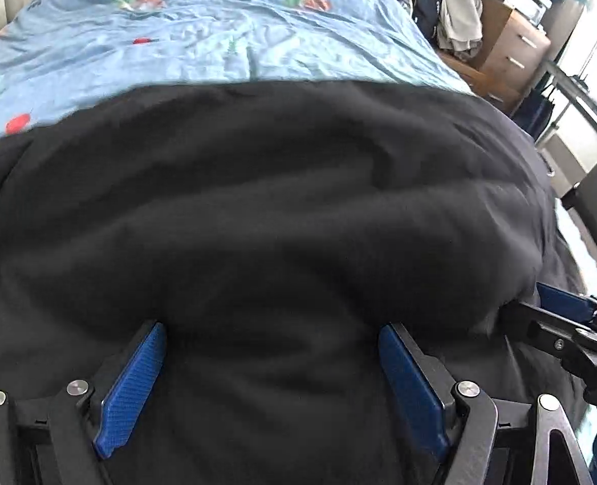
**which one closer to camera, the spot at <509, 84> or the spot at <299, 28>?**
The spot at <299, 28>

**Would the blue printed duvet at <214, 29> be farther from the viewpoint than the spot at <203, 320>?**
Yes

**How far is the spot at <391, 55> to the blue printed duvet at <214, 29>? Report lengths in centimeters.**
45.4 centimetres

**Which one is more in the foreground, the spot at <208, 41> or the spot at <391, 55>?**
The spot at <208, 41>

